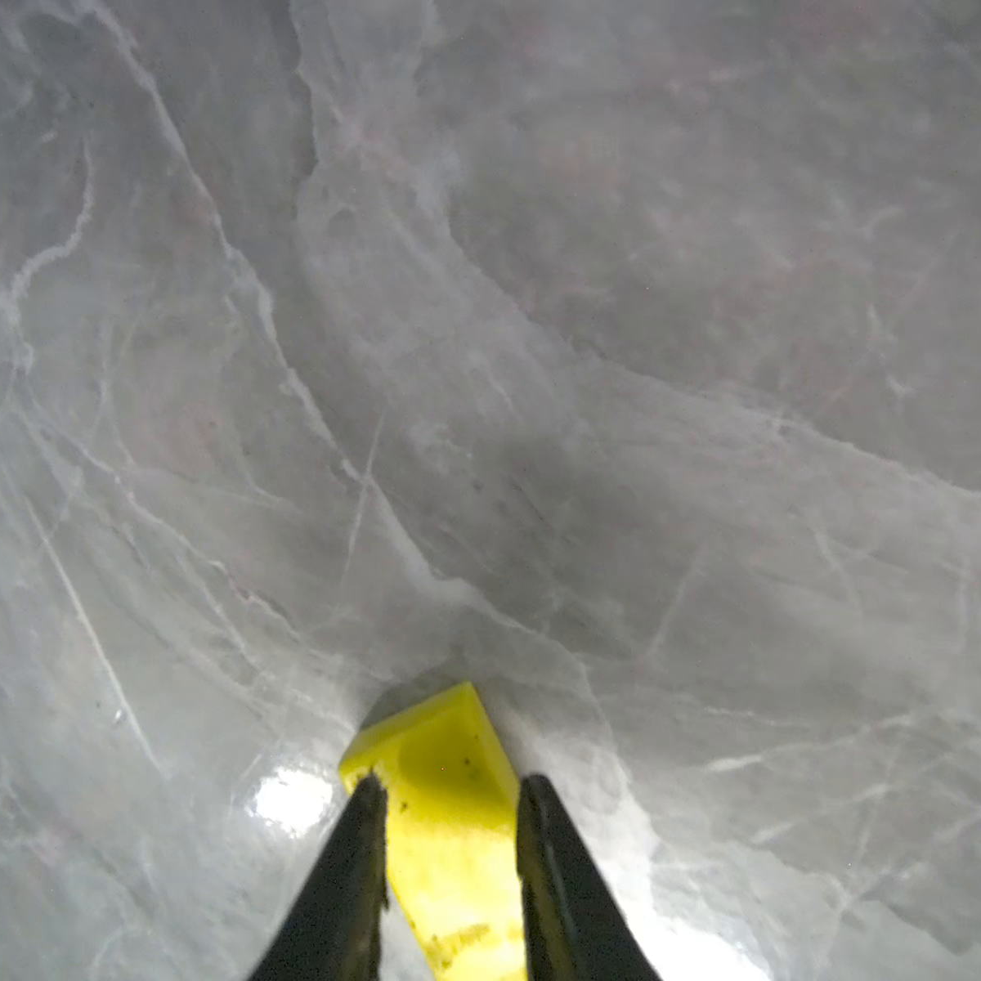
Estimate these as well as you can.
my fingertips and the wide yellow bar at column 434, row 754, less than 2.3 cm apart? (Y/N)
Y
